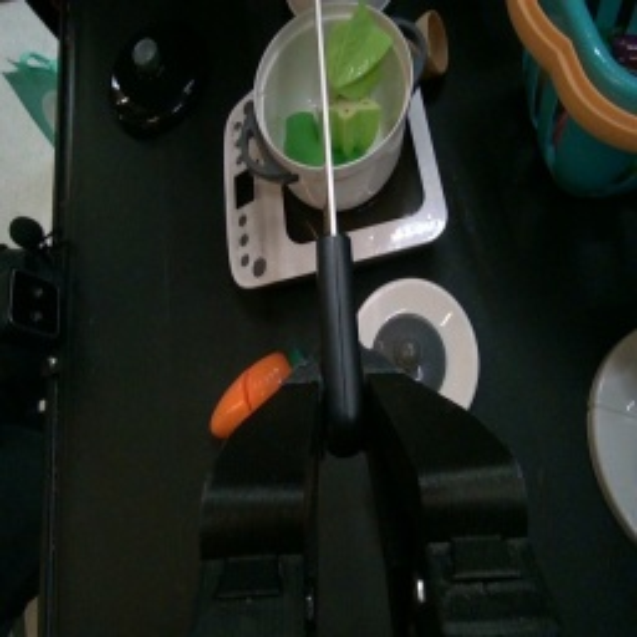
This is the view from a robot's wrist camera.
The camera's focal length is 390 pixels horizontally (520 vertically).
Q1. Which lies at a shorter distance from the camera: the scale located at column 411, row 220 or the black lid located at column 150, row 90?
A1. scale

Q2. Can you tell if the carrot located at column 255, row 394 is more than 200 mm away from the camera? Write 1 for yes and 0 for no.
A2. 1

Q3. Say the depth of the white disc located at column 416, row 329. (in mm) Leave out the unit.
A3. 367

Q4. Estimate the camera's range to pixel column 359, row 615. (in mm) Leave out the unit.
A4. 319

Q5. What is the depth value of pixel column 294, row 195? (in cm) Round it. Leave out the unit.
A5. 40

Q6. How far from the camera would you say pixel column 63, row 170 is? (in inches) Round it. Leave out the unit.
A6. 21

